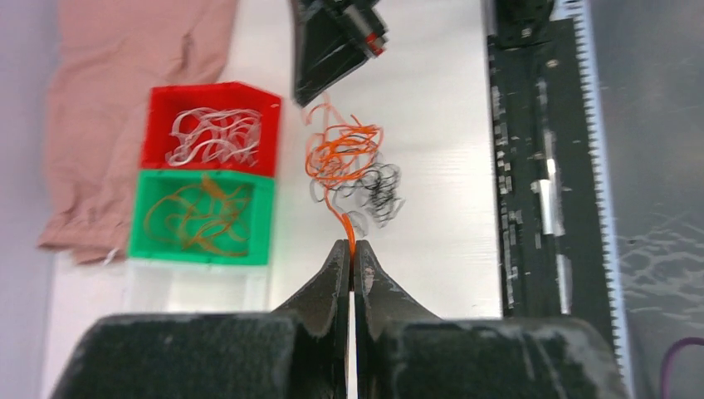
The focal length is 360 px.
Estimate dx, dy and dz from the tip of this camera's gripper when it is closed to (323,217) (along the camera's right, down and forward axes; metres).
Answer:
(-0.047, 0.005, 0.362)

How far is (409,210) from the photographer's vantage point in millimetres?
489

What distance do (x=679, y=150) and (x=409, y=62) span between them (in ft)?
1.162

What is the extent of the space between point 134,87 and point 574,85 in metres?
0.659

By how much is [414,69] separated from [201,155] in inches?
13.38

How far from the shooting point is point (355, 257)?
12.0cm

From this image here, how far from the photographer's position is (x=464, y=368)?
31 mm

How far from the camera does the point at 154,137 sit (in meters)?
0.503

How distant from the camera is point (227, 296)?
0.523 m

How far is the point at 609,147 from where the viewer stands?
1.467 feet

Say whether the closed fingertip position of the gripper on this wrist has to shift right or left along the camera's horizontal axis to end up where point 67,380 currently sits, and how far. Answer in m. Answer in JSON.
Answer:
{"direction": "left", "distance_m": 0.023}

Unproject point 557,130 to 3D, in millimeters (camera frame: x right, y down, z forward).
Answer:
(259, -91, 462)

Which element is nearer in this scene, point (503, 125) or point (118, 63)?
point (503, 125)

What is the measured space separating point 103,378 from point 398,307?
59mm

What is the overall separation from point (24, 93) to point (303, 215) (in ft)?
1.693

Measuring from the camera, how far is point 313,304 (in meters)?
0.082

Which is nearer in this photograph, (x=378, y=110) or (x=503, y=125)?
(x=503, y=125)

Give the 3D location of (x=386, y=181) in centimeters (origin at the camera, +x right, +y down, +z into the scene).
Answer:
(4.0, -2.6, 49.9)

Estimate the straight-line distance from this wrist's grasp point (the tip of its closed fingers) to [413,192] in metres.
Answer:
0.352

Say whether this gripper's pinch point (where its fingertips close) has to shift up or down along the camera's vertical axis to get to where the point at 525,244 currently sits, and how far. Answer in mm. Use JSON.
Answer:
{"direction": "down", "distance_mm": 37}

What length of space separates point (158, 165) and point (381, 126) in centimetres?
31.1

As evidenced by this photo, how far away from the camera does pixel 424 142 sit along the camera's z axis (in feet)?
1.631

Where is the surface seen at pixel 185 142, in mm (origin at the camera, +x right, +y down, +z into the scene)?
(-257, -87, 534)

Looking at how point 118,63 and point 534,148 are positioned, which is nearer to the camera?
point 534,148

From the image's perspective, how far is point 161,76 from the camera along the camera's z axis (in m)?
0.570
